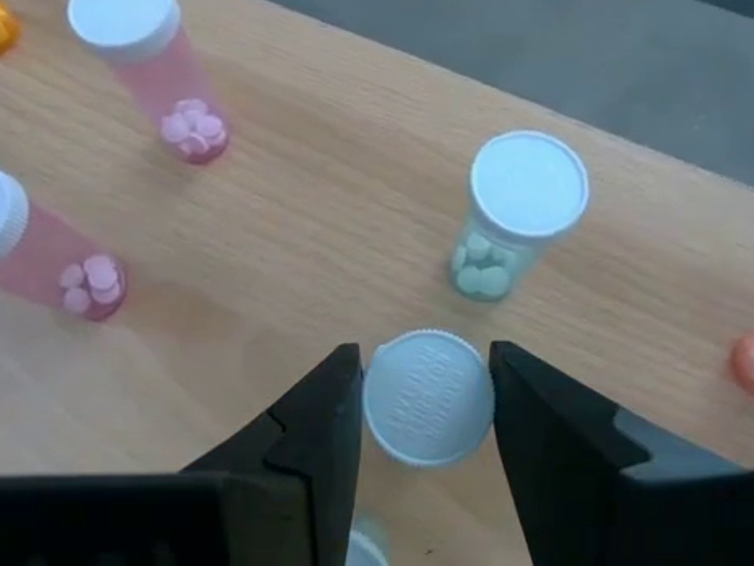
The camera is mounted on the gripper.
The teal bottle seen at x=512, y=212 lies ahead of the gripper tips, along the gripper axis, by 1.4 centimeters.
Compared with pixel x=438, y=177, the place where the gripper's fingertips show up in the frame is lower.
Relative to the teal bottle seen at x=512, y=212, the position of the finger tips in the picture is lower.
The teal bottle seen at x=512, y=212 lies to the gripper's right.
